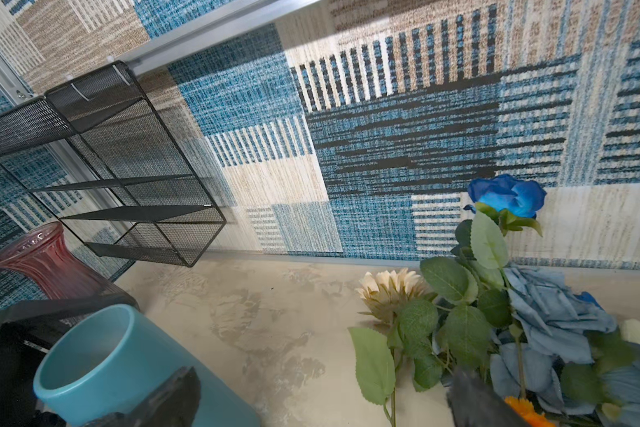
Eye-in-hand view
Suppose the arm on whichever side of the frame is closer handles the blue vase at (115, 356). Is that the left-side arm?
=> yes
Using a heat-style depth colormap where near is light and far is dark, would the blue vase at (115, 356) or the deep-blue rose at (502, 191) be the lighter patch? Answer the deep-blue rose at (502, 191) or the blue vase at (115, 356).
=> the blue vase
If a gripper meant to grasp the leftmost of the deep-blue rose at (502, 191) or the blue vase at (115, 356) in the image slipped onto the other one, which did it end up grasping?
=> the deep-blue rose
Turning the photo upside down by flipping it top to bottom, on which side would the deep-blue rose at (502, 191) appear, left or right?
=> right
